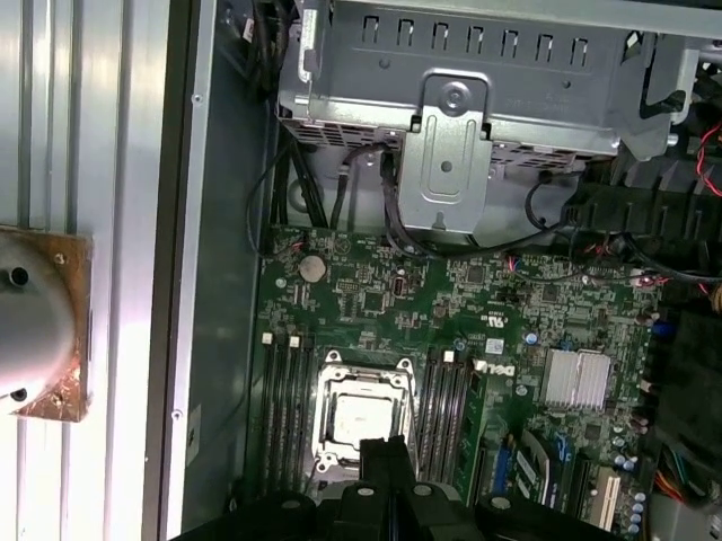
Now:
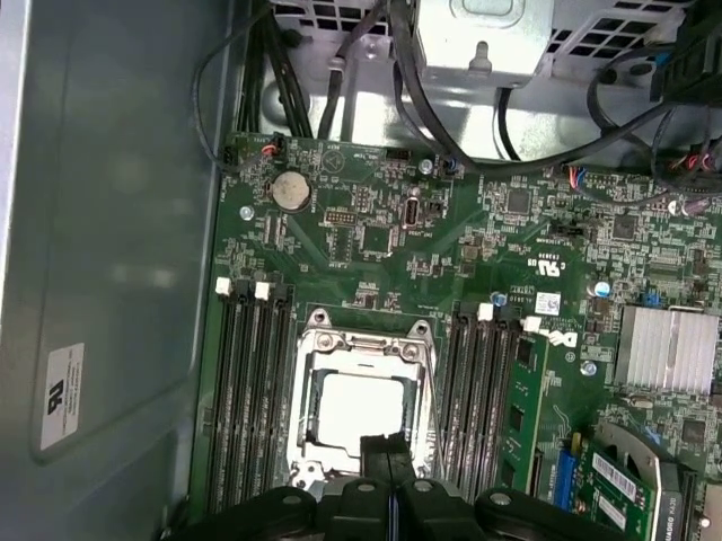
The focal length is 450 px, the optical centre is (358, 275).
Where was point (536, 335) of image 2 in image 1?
[482, 373]
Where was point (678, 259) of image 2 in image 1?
[587, 316]
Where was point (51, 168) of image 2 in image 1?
[199, 333]
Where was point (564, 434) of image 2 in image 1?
[504, 434]
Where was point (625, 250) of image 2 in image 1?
[550, 309]
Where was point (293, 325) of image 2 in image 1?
[315, 361]
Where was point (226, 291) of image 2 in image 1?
[269, 341]
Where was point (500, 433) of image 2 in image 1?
[458, 434]
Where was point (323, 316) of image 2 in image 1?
[336, 355]
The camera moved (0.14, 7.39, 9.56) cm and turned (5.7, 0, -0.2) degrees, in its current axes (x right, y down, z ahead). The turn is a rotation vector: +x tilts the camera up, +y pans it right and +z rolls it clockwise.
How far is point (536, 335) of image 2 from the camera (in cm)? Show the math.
Match in image 1: (482, 373)
Lens distortion: small
With the camera's turn undone = (482, 373) rotated by (-5.7, 0, 0.2) degrees = (485, 422)
Disparity in y = 422 − 335 = 87 px
Pixels from centre = 422 − 275 = 147 px
Depth = (focal length × move down − pixels from centre × move ahead) / disparity = (450 × 7.39 − 147 × 9.56) / 87 = (3325.5 − 1405.32) / 87 = 1920.18 / 87 = 22.1 cm
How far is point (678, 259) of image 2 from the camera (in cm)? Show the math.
Match in image 1: (587, 316)
Lens distortion: small
With the camera's turn undone = (587, 316) rotated by (-5.7, 0, 0.2) degrees = (590, 363)
Disparity in y = 363 − 259 = 104 px
Pixels from centre = 363 − 275 = 88 px
Depth = (focal length × move down − pixels from centre × move ahead) / disparity = (450 × 7.39 − 88 × 9.56) / 104 = (3325.5 − 841.28) / 104 = 2484.22 / 104 = 23.9 cm
